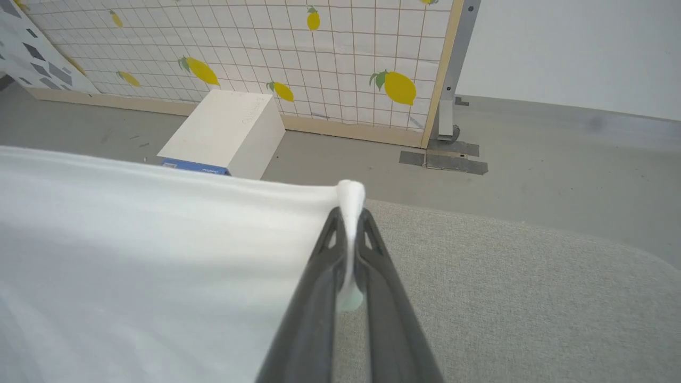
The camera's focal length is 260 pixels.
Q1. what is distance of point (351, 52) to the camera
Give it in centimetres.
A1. I'd say 62.3 centimetres.

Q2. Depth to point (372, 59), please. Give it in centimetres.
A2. It's roughly 62.5 centimetres from the lens.

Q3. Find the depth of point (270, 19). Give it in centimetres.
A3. Close to 60.8 centimetres.

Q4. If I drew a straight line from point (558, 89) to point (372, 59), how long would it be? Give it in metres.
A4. It comes to 0.563 metres.

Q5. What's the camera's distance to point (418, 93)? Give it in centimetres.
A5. It's roughly 66.7 centimetres from the lens.

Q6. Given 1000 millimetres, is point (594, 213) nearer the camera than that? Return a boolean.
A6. True

